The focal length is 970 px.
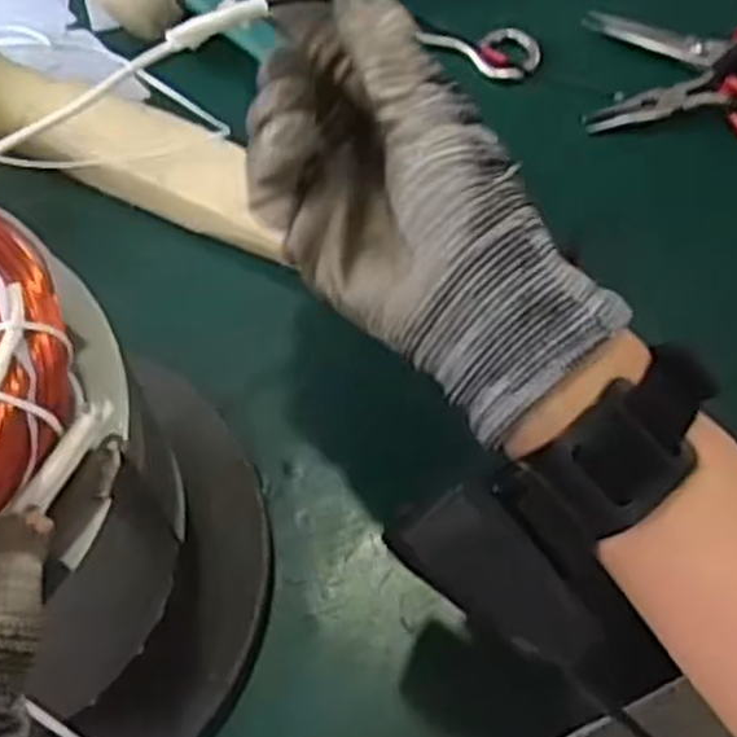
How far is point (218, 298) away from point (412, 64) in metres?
0.177

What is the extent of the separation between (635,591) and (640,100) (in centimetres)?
27.3

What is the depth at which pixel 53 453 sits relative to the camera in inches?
9.69

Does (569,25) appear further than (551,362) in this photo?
Yes

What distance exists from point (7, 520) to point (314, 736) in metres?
0.180

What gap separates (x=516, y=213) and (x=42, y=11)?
0.366m

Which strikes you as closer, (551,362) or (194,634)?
(551,362)

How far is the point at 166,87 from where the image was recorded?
509 millimetres

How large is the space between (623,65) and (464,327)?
0.875ft

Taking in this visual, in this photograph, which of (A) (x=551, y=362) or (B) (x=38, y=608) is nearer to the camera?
(B) (x=38, y=608)

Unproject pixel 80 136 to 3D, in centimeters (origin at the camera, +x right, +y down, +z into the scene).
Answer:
(-13.6, -11.0, 46.8)

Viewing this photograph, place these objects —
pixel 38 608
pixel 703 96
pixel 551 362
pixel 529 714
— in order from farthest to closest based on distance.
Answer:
pixel 703 96, pixel 529 714, pixel 551 362, pixel 38 608

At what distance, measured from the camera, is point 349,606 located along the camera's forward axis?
1.246ft

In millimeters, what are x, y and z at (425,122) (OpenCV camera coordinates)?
(17, -74, 295)

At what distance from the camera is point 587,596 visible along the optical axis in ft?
0.988

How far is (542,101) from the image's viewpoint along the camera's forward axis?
19.08 inches

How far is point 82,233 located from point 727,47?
13.03 inches

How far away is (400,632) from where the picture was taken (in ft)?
1.231

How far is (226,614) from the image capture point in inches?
14.66

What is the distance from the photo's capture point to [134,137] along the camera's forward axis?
1.522 feet

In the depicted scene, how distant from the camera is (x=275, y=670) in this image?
37.3 centimetres

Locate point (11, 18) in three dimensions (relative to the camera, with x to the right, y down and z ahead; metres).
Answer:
(-0.193, -0.189, 0.537)

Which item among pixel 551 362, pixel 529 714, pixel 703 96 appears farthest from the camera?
pixel 703 96
